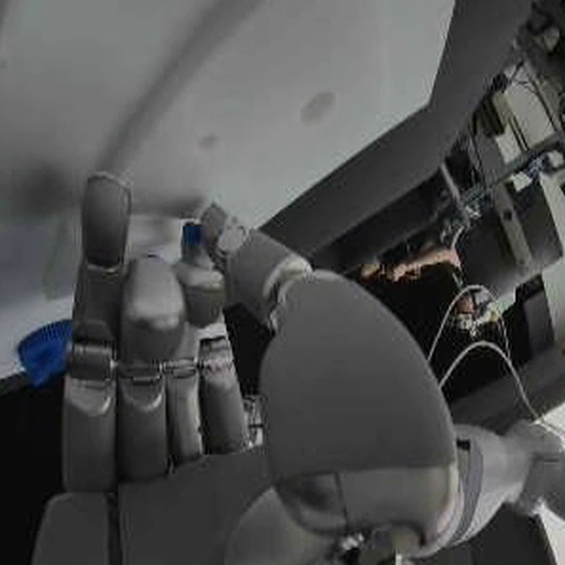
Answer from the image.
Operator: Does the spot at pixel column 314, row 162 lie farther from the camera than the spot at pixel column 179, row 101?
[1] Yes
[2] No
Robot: [1]
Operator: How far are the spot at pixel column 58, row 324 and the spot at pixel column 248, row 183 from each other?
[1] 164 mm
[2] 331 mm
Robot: [1]
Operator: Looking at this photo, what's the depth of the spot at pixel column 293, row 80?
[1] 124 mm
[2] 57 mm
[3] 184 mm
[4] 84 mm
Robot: [4]
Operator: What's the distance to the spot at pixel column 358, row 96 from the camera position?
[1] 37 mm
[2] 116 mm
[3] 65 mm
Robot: [2]
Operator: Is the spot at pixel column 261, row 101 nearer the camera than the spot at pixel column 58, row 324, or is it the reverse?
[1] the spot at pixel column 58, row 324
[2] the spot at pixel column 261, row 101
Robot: [2]
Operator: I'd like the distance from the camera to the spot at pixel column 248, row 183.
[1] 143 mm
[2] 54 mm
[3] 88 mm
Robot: [1]
